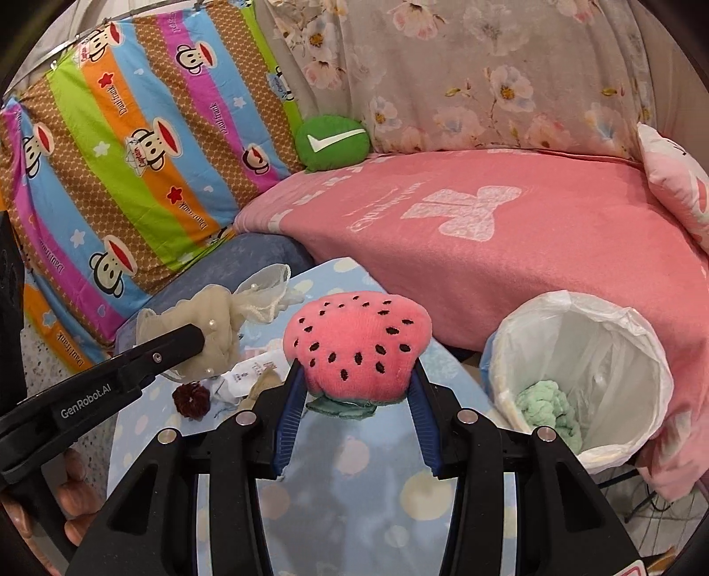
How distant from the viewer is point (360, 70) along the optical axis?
865 mm

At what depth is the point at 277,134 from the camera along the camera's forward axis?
107.0 centimetres

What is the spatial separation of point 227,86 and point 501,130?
1.092 meters

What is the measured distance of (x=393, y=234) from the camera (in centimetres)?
53.2

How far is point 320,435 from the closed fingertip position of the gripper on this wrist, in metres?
0.215

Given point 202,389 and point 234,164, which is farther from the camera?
point 234,164

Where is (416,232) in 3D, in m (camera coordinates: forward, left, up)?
(0.506, -0.114, 0.125)

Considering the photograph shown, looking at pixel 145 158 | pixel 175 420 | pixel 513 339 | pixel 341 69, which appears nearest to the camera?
pixel 513 339

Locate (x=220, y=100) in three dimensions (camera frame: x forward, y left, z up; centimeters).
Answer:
(79.3, 55.1, 79.9)

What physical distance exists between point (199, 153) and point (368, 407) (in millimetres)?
1108

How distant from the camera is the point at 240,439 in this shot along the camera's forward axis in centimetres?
6.6

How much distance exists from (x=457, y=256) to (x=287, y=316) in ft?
1.050

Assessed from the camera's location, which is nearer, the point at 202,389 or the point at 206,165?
the point at 202,389

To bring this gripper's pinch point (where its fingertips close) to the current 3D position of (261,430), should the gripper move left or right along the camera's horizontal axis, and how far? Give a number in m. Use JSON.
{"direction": "left", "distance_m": 0.030}

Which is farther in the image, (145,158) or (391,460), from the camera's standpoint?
(145,158)

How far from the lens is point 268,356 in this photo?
0.399 meters

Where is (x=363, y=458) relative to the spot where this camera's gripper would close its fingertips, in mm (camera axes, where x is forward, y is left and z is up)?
(132, -7, -136)

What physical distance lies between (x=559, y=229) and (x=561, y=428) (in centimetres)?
35.6

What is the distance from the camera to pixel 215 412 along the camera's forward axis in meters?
0.363

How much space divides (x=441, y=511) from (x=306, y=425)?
0.190m

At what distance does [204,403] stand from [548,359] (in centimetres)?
56.9

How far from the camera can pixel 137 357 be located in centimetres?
9.5

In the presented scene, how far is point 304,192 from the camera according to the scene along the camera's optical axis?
0.982 meters

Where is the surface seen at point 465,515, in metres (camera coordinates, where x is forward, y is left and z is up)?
(0.043, -0.024, -0.048)

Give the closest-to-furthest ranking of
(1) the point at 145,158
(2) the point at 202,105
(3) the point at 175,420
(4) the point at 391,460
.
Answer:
(4) the point at 391,460
(3) the point at 175,420
(1) the point at 145,158
(2) the point at 202,105

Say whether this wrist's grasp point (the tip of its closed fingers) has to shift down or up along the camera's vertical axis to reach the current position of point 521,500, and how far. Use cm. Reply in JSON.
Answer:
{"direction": "down", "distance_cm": 2.3}

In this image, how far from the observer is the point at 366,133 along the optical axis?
114.9 cm
